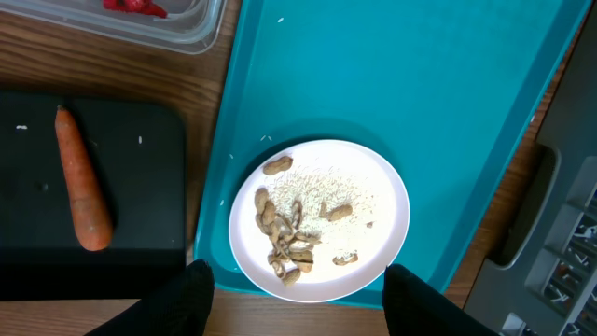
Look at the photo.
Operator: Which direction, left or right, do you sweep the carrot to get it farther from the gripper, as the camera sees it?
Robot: left
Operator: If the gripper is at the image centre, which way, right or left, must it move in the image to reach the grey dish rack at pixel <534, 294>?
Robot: right
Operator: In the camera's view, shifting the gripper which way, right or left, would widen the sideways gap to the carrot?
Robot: right
